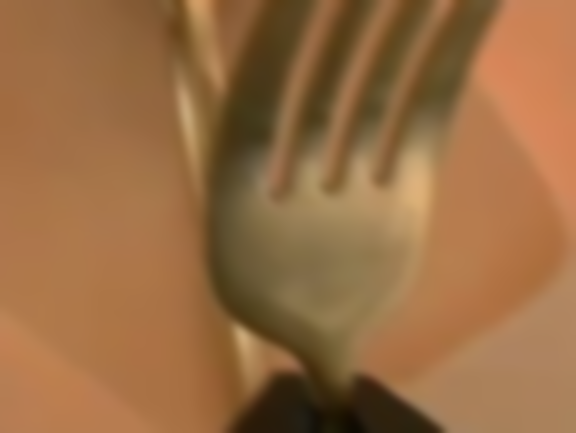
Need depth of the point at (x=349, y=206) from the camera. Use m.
0.098
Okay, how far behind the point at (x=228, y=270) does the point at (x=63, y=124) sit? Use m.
0.054
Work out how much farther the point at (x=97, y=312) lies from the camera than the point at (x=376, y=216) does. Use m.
0.072
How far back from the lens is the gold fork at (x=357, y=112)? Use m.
0.096
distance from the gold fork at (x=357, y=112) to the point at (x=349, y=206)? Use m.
0.011
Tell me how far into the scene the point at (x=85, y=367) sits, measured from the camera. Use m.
0.176
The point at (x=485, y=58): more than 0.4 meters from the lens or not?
No.
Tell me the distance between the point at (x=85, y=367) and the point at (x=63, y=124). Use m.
0.057
